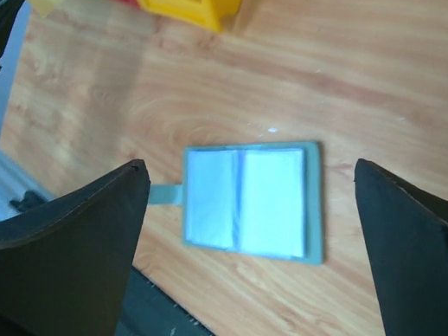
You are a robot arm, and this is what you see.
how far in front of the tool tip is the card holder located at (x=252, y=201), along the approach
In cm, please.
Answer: 8.4 centimeters forward.
